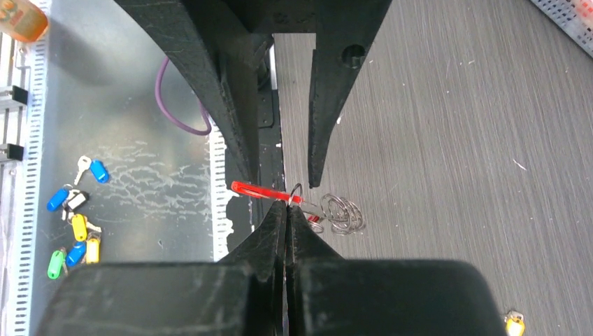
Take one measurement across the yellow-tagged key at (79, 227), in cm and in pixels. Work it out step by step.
Real size ≈ 4.8 cm
Opposite edges: (77, 214), (81, 241)
Apparent size = √((81 − 77)² + (241 − 214)²) = 27 px
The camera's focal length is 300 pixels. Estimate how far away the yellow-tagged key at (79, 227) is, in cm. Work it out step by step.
Distance from the camera = focal length × real size / apparent size = 300 × 4.8 / 27 = 53.3 cm
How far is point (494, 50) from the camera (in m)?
0.507
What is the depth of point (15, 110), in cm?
59.4
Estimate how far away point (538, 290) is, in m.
0.441
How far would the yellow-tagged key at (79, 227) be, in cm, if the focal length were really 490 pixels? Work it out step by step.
Distance from the camera = focal length × real size / apparent size = 490 × 4.8 / 27 = 87.1 cm
